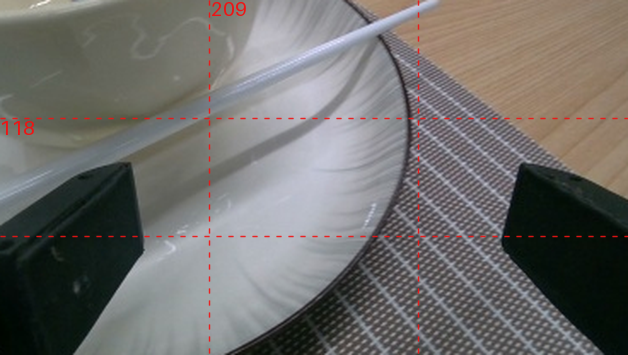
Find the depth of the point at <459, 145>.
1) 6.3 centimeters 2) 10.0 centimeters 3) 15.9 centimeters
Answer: 3
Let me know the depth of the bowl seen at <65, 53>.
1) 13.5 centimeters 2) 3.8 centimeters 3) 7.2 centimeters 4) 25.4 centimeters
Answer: 3
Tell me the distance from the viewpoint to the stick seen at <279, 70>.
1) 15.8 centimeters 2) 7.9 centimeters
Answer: 1
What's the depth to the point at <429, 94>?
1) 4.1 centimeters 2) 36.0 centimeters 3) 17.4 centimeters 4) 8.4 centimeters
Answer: 3
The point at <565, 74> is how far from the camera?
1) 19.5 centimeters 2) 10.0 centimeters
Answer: 1
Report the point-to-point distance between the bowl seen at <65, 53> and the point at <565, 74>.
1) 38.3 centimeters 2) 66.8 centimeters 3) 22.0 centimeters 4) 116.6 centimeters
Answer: 3
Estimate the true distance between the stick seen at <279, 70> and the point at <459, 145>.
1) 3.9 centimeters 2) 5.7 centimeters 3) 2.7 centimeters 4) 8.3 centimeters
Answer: 4
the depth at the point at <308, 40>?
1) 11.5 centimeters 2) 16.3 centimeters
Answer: 2
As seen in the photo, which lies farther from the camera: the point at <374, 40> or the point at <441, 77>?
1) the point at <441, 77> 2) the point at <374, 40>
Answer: 1
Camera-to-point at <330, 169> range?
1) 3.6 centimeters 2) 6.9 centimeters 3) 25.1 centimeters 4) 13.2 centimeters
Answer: 4
